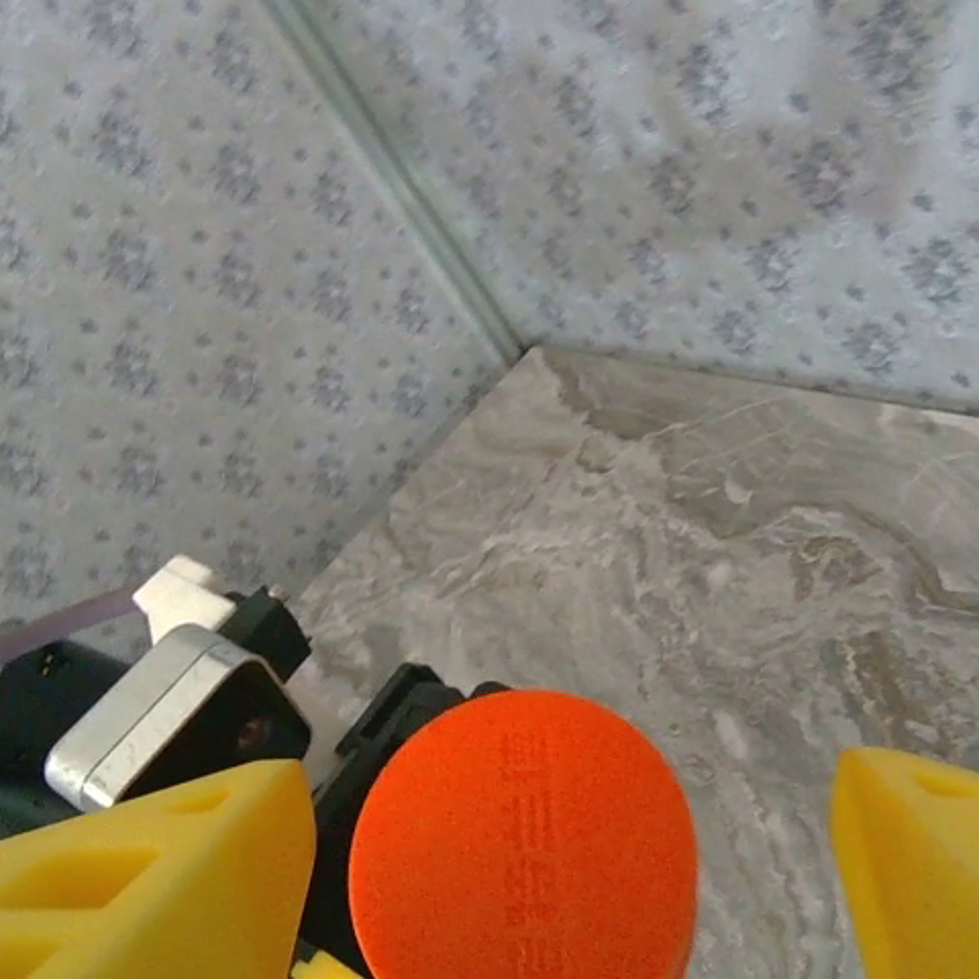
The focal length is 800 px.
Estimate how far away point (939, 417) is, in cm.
51.2
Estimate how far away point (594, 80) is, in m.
0.523
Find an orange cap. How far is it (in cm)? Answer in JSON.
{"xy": [525, 847], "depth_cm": 11.2}
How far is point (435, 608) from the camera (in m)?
0.622
